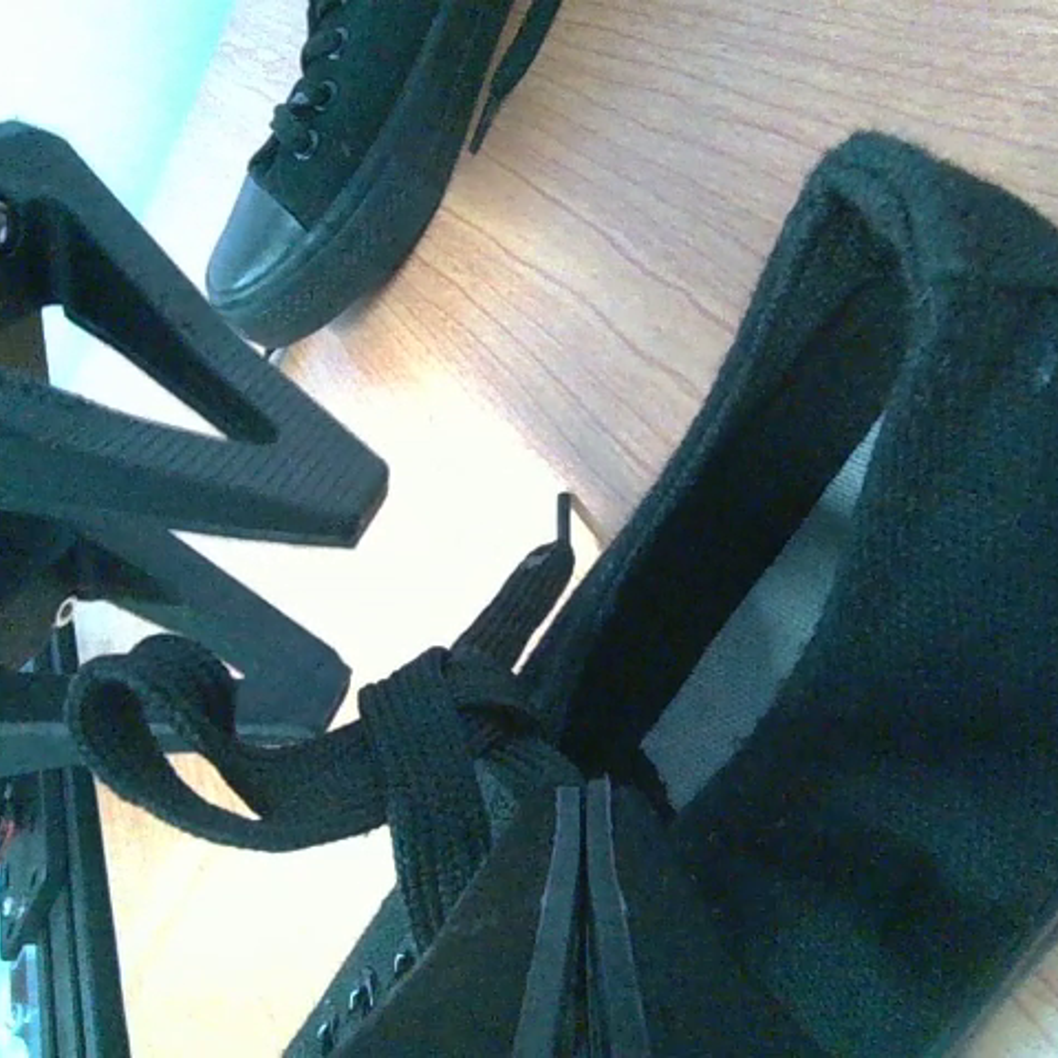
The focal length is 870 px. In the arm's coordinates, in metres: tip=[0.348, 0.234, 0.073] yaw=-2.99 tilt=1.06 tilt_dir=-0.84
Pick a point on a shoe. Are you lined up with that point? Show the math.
Shoe: at (342, 188)
Where the gripper would land if lowered straight down: (865, 844)
Error right in the picture ≈ -0.134 m
Error up in the picture ≈ 0.195 m
Picture right, in the arm's axes = (cos(yaw), sin(yaw)) = (cos(-2.99), sin(-2.99)) = (-0.989, -0.151)
Picture up, in the arm's axes = (-sin(yaw), cos(yaw)) = (0.151, -0.989)
Move = error right · picture right + error up · picture up = -0.134 · (-0.989, -0.151) + 0.195 · (0.151, -0.989) = (0.162, -0.173) m
Goal = tip + move = (0.348, 0.234) + (0.162, -0.173) = (0.510, 0.061) m
Length of the move = √(0.162² + (-0.173)²) = 0.237 m
Lined up (within 0.02 m)? 0.237 ≥ 0.02, so no
